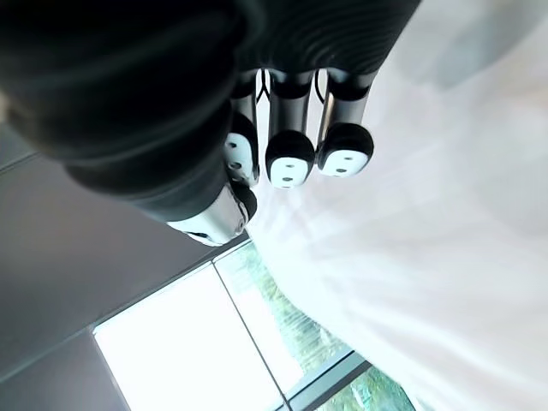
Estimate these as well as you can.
**Question:** I need to know if the spot at pixel (473, 133) is closer than 26 centimetres to the camera.
**Answer:** Yes.

**Question:** The spot at pixel (125, 263) — depth? I need it in centimetres.
**Answer:** 168.4 centimetres.

**Question:** The spot at pixel (140, 174): more than 3.6 centimetres from the lens or not?
**Answer:** Yes.

**Question:** Can you tell how far the spot at pixel (19, 215) is from the camera? I need it in centimetres.
**Answer:** 145.4 centimetres.

